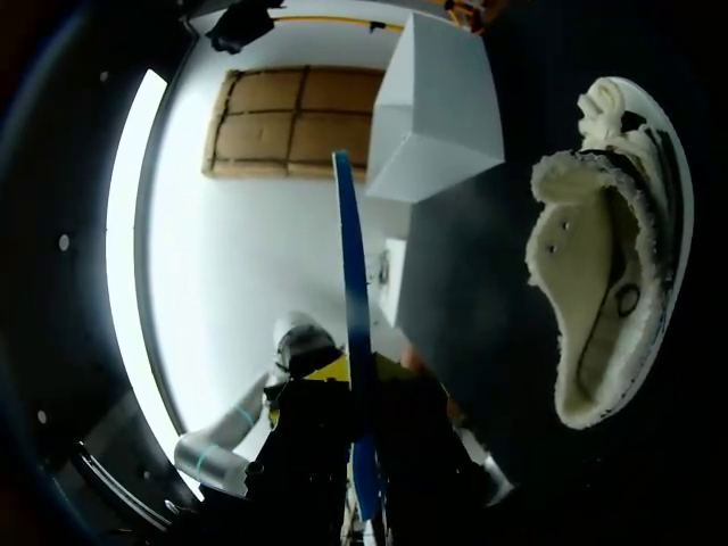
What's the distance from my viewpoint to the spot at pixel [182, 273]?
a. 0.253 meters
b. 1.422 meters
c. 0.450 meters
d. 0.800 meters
b
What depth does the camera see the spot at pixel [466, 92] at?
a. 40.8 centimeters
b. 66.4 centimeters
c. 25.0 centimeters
c
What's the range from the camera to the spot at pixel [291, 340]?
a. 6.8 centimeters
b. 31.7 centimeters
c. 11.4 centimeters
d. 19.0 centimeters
b
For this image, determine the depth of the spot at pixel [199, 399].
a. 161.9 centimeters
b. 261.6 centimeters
a
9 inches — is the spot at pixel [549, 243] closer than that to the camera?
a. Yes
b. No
a
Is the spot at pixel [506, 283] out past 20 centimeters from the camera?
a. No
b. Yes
b
